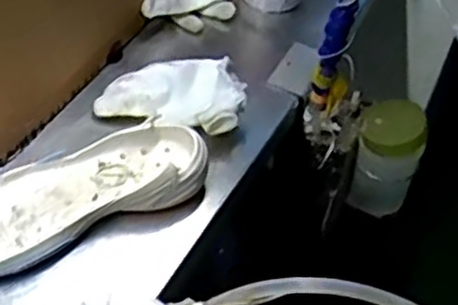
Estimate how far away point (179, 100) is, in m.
0.776
